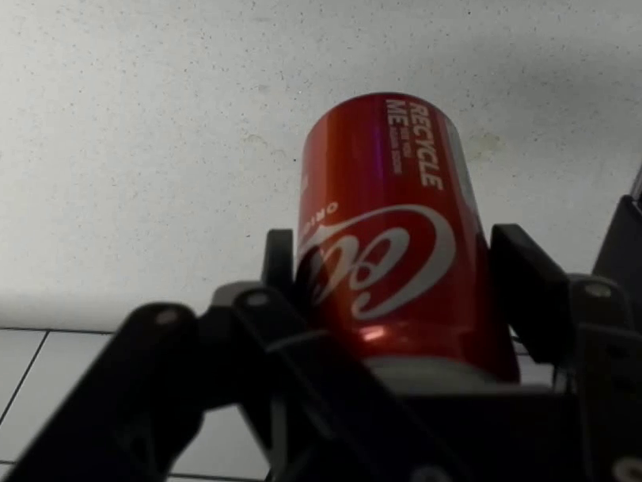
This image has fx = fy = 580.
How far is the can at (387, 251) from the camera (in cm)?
16.1
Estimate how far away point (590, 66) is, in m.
0.554
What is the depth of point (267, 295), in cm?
12.4
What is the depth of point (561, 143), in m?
0.604
